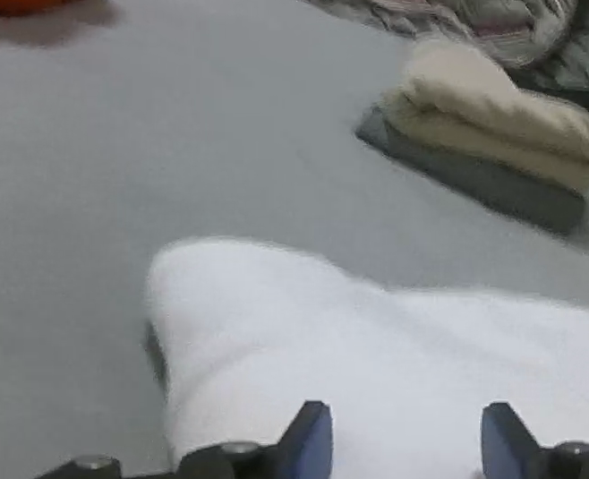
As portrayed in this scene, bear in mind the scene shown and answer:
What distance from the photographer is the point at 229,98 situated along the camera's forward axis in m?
0.520

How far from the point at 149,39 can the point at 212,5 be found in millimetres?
229

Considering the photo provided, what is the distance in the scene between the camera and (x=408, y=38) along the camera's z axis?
1031 mm

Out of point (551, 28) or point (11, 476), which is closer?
point (11, 476)

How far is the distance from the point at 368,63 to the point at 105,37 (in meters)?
0.345

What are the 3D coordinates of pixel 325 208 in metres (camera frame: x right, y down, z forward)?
(0.018, -0.019, 0.405)

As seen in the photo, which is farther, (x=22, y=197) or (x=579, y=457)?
(x=22, y=197)

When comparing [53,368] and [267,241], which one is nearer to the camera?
[53,368]

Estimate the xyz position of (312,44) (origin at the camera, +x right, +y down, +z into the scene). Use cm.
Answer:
(1.8, -23.4, 78.6)

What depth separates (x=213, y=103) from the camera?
0.495 metres

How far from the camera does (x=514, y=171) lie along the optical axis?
503 mm

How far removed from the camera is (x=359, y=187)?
453 millimetres

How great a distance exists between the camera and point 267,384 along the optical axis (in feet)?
0.565

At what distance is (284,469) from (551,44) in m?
1.115

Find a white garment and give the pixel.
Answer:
(411,346)

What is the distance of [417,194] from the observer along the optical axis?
1.561 feet

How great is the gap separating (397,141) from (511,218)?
10.7 centimetres

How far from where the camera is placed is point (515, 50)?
105.4 centimetres
